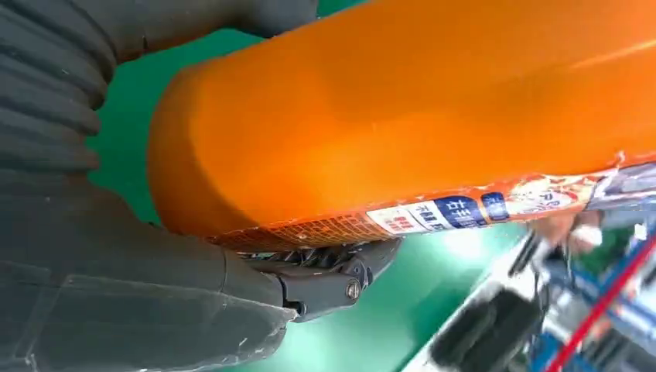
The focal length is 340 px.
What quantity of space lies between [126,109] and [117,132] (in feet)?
0.049

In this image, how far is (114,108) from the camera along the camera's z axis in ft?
0.631

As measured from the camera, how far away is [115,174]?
0.209m

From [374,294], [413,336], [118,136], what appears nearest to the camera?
[118,136]

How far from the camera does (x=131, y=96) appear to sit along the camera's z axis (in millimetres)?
194

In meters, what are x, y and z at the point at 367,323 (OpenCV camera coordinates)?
(0.060, 0.209, 0.519)

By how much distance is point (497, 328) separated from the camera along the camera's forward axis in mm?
778

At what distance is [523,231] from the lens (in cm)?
72.6

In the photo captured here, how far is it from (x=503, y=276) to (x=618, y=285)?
194.5 centimetres

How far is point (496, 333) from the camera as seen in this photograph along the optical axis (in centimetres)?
77.3

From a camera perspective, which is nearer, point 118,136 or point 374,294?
point 118,136

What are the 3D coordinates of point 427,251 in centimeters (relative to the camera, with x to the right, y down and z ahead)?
(15.2, 9.6, 51.3)

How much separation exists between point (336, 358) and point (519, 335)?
519mm

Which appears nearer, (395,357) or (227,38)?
(227,38)

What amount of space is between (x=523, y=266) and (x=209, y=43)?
36.64 inches

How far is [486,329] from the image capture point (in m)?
0.726

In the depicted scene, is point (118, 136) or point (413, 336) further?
point (413, 336)

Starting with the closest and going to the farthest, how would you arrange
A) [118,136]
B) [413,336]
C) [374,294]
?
[118,136] → [374,294] → [413,336]

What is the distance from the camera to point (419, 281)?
1.813ft

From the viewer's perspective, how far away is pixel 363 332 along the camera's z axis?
0.528m

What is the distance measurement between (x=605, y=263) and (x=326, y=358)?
260.3 cm

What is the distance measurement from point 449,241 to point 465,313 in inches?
11.89

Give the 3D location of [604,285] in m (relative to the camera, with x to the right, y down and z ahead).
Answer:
(1.832, 0.643, 2.199)
